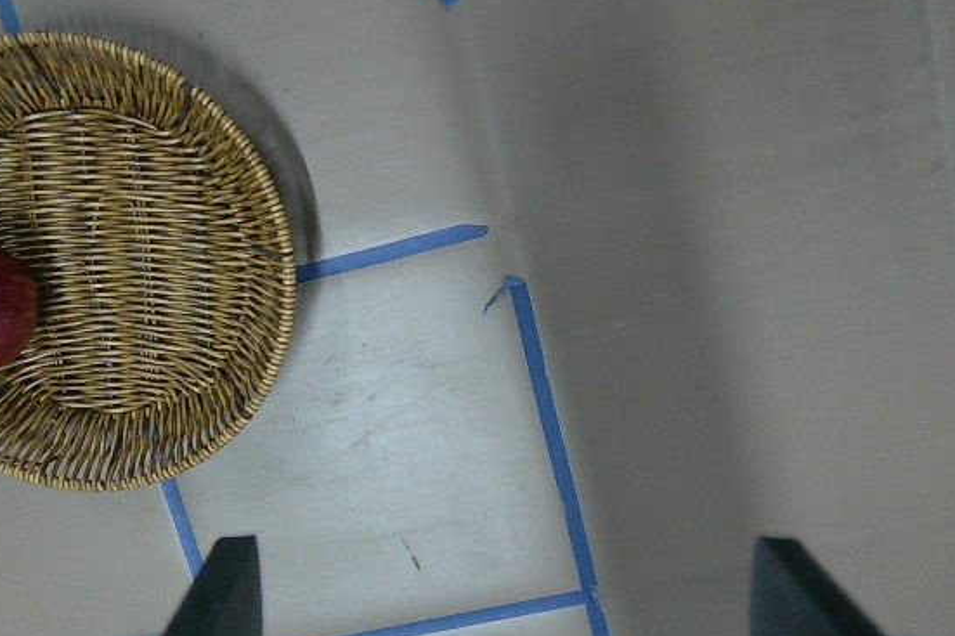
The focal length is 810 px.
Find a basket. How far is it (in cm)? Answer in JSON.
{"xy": [125, 227], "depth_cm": 46.3}
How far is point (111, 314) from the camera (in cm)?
47.5
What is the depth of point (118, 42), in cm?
44.6
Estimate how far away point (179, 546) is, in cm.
51.4
